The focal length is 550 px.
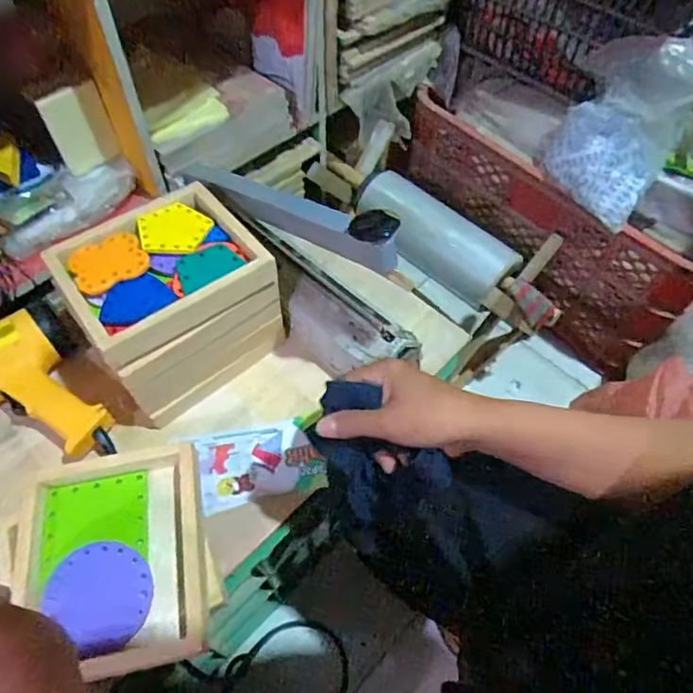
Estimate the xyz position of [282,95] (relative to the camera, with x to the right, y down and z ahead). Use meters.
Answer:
(-0.093, -0.366, 0.800)

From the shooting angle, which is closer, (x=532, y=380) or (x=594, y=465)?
(x=594, y=465)

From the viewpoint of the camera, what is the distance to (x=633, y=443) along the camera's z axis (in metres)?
0.37

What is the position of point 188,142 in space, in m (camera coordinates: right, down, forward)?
(-0.212, -0.274, 0.733)

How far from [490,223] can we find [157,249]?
68.5cm

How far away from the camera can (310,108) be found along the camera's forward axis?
847 millimetres

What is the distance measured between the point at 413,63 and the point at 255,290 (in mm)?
595

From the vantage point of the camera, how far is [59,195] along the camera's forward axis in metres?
0.69

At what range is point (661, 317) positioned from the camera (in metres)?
0.89

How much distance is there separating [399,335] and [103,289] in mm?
306

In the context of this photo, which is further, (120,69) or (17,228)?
(17,228)

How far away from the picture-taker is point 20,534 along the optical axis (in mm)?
501

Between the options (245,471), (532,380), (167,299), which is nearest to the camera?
(167,299)

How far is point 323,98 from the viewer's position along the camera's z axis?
85.5 cm

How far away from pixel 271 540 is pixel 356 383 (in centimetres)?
23.3

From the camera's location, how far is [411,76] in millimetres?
952

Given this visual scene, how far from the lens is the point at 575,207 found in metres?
0.85

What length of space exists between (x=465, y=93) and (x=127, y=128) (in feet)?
2.04

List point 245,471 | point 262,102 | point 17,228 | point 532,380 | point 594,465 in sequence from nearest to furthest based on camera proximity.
point 594,465 → point 245,471 → point 17,228 → point 262,102 → point 532,380

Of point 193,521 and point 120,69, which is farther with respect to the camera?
point 120,69

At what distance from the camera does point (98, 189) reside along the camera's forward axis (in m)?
0.70

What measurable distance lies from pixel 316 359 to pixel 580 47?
2.037 ft

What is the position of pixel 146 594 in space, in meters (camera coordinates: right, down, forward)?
(-0.173, 0.215, 0.475)
